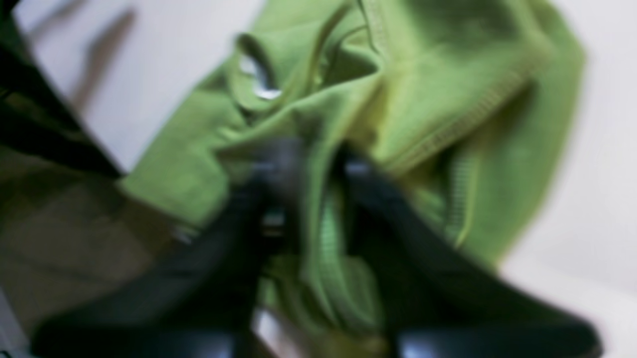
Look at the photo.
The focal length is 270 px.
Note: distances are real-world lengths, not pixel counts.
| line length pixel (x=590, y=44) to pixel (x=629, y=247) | 12cm. |
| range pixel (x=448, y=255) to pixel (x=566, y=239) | 14cm. |
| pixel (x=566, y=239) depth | 15cm. |
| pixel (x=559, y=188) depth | 16cm. |
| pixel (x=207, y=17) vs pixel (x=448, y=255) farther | Pixel (x=207, y=17). |
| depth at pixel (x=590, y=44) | 16cm. |
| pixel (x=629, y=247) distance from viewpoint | 15cm. |
